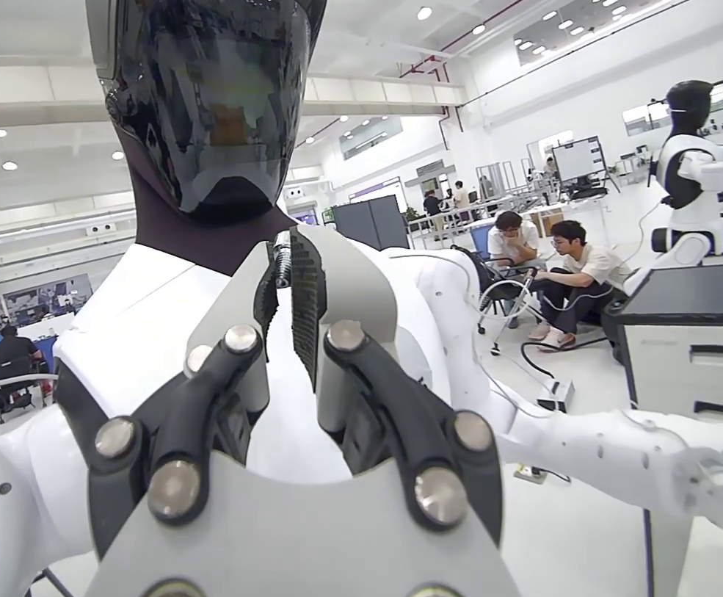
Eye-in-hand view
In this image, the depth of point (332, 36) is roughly 4.7 meters.
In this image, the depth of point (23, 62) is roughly 2.8 meters.
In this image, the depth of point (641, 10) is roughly 4.3 meters.
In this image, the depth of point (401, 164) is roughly 6.4 meters.
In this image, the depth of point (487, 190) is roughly 5.4 meters.
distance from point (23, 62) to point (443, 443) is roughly 5.2 meters
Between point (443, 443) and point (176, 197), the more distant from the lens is point (176, 197).
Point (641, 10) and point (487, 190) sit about 3.0 meters from each other.
